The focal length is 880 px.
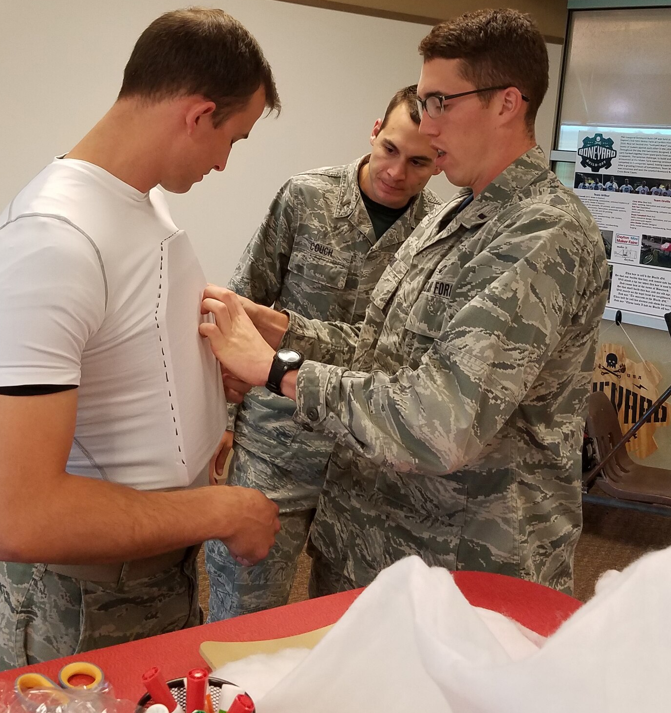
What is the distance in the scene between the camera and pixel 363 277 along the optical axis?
102 inches

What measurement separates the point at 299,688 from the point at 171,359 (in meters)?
0.58

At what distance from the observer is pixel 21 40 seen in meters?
3.40

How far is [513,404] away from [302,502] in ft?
3.76

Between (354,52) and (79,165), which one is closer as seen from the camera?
(79,165)

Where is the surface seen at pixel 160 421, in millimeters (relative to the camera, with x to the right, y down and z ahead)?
(-261, 97, 1313)

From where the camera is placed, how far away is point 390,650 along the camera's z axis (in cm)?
89

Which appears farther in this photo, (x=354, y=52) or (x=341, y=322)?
(x=354, y=52)

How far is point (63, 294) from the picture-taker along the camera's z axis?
1110 millimetres

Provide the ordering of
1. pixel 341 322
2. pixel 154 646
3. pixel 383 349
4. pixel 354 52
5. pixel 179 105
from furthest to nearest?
pixel 354 52 → pixel 341 322 → pixel 383 349 → pixel 179 105 → pixel 154 646

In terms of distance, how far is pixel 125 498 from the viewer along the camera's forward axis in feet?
4.01

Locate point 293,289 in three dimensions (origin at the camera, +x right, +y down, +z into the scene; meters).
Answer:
(-0.13, -0.20, 2.66)

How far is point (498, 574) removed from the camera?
1.53 meters

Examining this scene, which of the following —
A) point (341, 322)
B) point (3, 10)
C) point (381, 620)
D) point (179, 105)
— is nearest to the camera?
point (381, 620)

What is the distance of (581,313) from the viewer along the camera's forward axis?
154 cm

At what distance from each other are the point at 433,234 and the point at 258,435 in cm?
97

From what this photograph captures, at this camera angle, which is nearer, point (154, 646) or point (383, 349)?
point (154, 646)

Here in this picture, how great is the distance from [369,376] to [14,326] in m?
0.62

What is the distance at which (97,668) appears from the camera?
1.02 metres

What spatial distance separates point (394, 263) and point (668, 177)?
3134 millimetres

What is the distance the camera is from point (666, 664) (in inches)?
24.7

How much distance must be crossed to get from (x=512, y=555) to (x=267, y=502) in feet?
1.57

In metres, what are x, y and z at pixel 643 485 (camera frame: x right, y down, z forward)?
(1.38, 0.58, 3.95)
